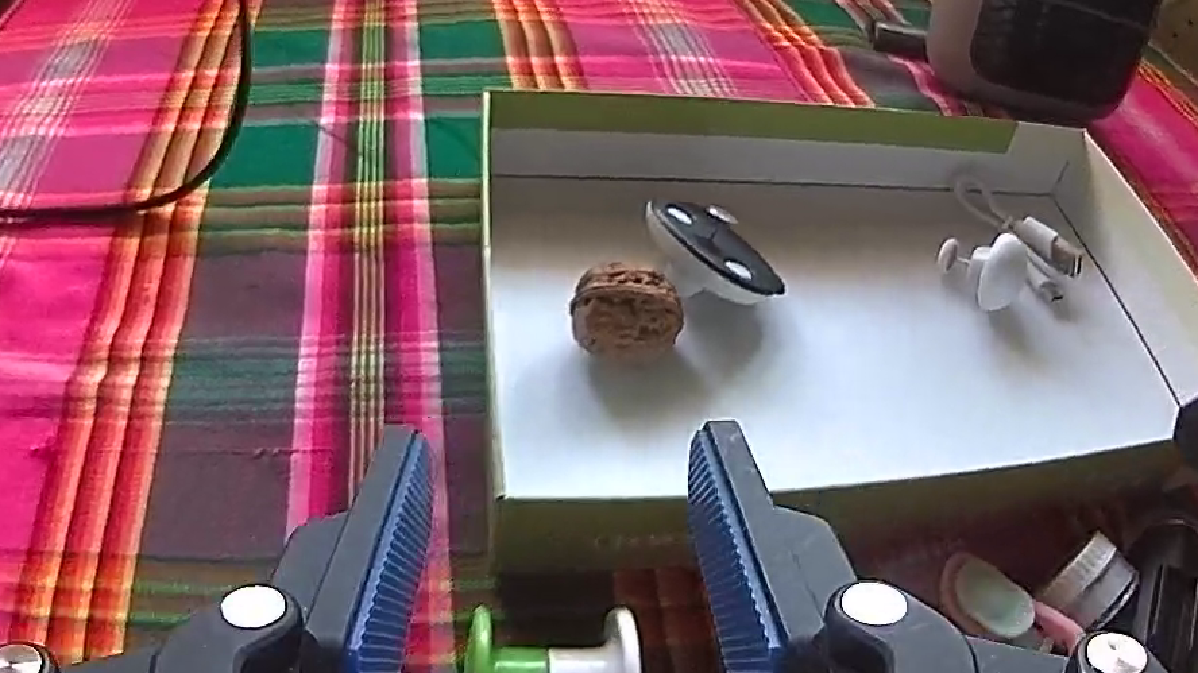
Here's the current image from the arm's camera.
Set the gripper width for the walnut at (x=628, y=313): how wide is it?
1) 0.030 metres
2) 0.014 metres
1)
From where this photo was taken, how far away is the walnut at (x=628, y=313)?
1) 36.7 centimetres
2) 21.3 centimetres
2)
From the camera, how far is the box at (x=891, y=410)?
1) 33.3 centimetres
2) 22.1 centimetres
2)
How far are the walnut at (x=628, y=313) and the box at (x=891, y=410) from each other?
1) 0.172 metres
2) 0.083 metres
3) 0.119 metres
2)
